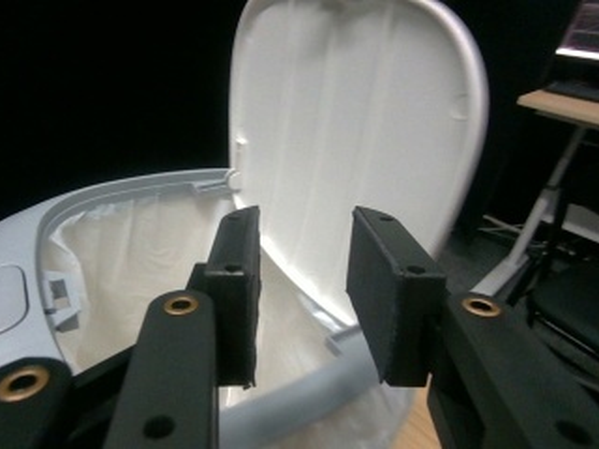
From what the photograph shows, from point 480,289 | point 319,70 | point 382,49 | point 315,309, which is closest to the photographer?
point 382,49

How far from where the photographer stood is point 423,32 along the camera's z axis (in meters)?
0.146

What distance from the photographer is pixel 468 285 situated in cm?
164.9

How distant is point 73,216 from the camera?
0.226 m

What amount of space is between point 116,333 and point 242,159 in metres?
0.163

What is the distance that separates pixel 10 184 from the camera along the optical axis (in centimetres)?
126.3

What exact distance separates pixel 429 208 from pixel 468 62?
0.050 metres

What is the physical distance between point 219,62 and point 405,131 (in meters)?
1.547

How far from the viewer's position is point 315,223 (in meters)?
0.220

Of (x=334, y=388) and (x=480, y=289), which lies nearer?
(x=334, y=388)

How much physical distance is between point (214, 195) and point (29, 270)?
0.442 ft

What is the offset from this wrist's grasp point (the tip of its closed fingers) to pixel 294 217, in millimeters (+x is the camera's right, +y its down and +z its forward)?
(-2, -10, 123)

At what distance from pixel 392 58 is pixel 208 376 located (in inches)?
5.63

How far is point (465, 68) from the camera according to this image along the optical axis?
0.134 m

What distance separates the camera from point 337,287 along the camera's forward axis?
21.1 cm

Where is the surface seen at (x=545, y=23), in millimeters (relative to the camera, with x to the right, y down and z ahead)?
(761, -626, 1325)

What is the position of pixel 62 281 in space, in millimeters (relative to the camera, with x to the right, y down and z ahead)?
(-106, 26, 173)

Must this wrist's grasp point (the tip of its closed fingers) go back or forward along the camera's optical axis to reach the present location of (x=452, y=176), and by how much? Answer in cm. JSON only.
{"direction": "forward", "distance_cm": 3.0}

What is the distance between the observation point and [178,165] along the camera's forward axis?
1.665m

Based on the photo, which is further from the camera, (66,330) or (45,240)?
(45,240)

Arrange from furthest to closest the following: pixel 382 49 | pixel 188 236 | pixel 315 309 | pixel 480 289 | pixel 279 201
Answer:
pixel 480 289
pixel 188 236
pixel 279 201
pixel 315 309
pixel 382 49

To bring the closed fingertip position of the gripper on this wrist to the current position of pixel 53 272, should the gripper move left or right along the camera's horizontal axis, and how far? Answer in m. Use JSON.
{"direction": "left", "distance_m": 0.111}

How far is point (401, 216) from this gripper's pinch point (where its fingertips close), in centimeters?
6.9

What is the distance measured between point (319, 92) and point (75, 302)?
146 millimetres

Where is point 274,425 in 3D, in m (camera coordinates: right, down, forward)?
(-0.008, 0.065, 0.131)

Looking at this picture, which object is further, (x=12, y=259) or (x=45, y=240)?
(x=45, y=240)

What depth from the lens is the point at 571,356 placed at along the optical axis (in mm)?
1345
